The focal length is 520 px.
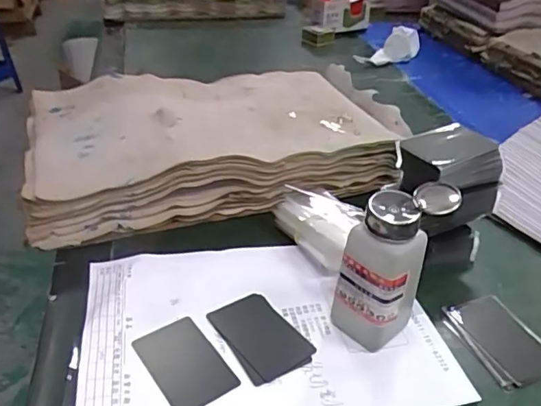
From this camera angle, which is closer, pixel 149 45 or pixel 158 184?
pixel 158 184

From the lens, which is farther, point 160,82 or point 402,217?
point 160,82

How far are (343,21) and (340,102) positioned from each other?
0.65 meters

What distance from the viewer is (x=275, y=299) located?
18.54 inches

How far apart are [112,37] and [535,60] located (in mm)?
865

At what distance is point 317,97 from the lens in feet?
2.31

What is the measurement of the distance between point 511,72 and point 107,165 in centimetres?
83.2

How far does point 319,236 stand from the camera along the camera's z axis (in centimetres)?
50.5

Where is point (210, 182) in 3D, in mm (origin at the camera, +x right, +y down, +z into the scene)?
(-62, -21, 536)

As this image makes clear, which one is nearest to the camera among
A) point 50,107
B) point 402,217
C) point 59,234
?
point 402,217

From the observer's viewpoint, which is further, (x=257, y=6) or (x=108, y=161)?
(x=257, y=6)

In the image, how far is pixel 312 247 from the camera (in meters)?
0.51

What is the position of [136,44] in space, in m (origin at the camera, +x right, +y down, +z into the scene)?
(-0.312, -0.369, 1.212)

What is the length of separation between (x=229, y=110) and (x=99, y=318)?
30.3cm

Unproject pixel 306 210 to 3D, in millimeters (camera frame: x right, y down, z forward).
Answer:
(36, 7, 524)

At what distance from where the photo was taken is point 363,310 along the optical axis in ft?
1.33

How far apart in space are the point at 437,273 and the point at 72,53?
210.5 cm

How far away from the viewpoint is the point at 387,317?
0.40 meters

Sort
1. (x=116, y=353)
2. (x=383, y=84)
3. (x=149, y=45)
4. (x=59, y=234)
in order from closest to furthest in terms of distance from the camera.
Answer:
(x=116, y=353)
(x=59, y=234)
(x=383, y=84)
(x=149, y=45)

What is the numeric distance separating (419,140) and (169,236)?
10.84 inches

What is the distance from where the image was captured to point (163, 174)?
1.681 feet

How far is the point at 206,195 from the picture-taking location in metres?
0.54

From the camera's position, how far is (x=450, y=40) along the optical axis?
1223mm
